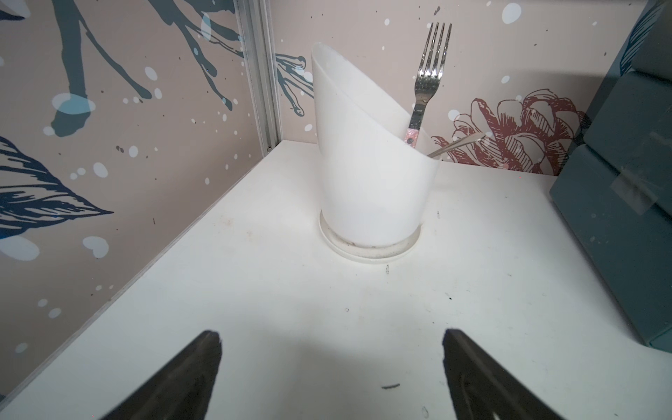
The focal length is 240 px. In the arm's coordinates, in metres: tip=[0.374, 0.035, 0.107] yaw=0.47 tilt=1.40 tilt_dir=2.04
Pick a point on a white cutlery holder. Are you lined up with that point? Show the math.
White cutlery holder: at (366, 182)
Going straight down, the gripper lands at: (330, 419)
Error right in the picture ≈ 0.026 m
Error up in the picture ≈ 0.107 m
Picture right, in the arm's axes = (cos(yaw), sin(yaw)) = (cos(0.47), sin(0.47)) = (0.892, 0.453)
Picture up, in the arm's axes = (-sin(yaw), cos(yaw)) = (-0.453, 0.892)
Move = error right × picture right + error up × picture up = 0.026 × (0.892, 0.453) + 0.107 × (-0.453, 0.892) = (-0.025, 0.107) m
New position = tip + move = (0.374, 0.035) + (-0.025, 0.107) = (0.349, 0.142) m
Distance to move = √((-0.025)² + 0.107²) = 0.110 m
Lined up (within 0.02 m)? 0.110 ≥ 0.02, so no
